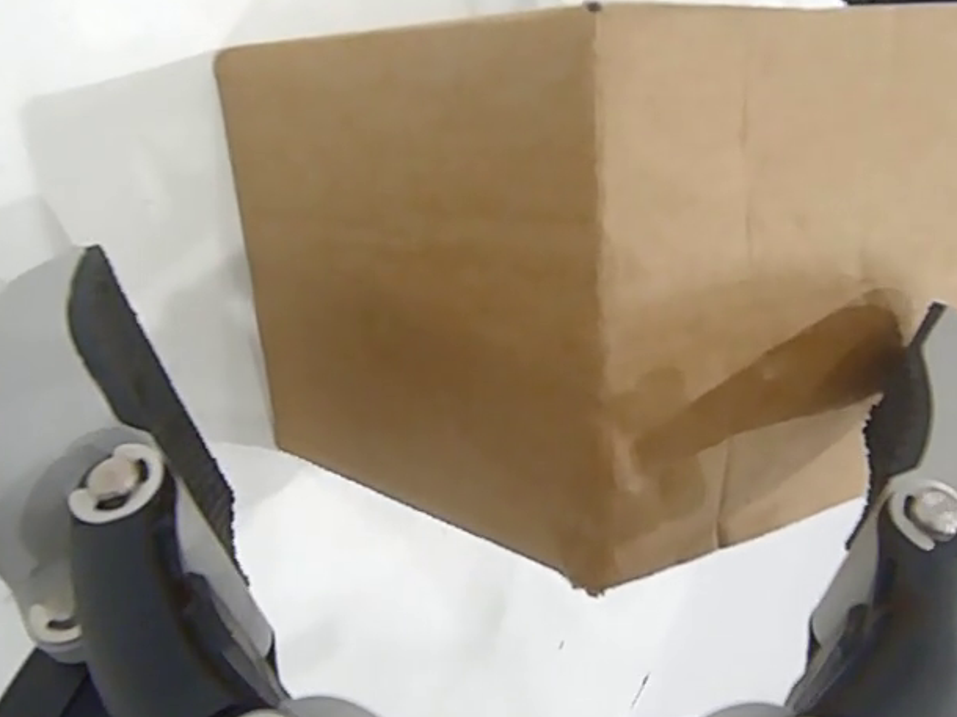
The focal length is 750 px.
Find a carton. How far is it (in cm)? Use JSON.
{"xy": [620, 250], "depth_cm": 9.2}
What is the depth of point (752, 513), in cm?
11.8
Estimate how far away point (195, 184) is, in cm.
13.4
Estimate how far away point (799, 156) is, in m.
0.106
